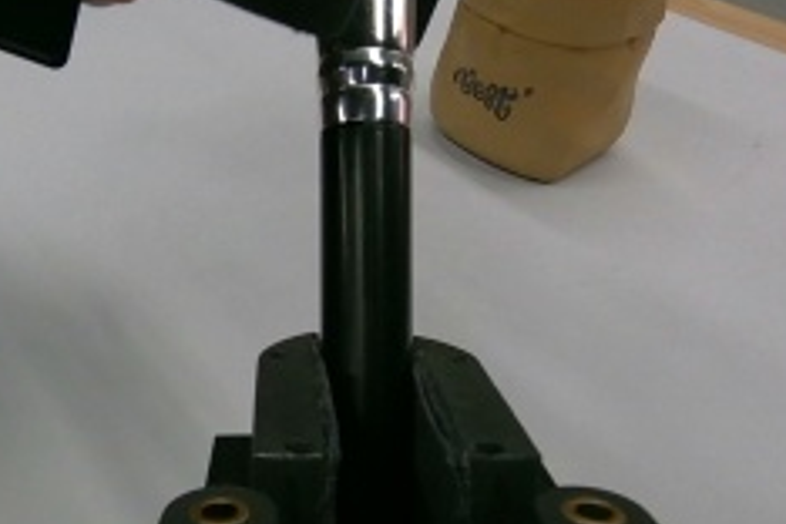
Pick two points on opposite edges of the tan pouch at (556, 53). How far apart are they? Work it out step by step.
Physical span ≈ 7.5 cm
Endpoints: (451, 23), (635, 77)
Apparent span = √((635 - 451)² + (77 - 23)²) = 192 px
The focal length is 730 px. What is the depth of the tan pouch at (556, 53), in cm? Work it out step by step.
Depth = focal length × physical span / apparent span = 730 × 7.5 / 192 = 28.5 cm
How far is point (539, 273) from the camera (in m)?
0.27
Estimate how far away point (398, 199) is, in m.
0.08
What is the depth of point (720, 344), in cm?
24.1
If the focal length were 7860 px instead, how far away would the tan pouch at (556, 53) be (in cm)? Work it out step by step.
Depth = focal length × physical span / apparent span = 7860 × 7.5 / 192 = 307.0 cm
